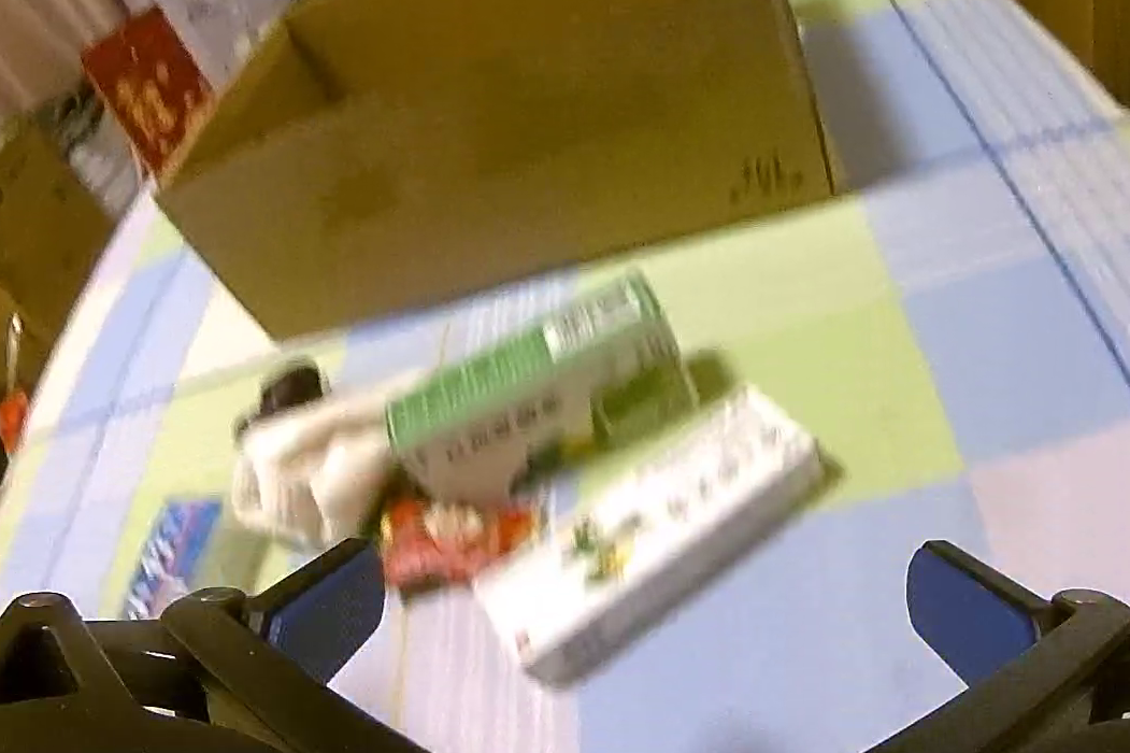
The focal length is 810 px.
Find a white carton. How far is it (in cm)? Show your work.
Location: (568, 602)
Endpoints: (506, 643), (802, 429)
Span in the image = √((802 − 506)² + (643 − 429)²) = 365 px
Physical span ≈ 12.6 cm
Depth = focal length × physical span ÷ span in the image = 810 × 12.6 ÷ 365 = 28.0 cm
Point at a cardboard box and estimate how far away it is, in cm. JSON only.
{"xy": [585, 77], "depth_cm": 32.6}
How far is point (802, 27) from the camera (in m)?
0.504
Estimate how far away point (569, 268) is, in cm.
41.3
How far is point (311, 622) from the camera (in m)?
0.098
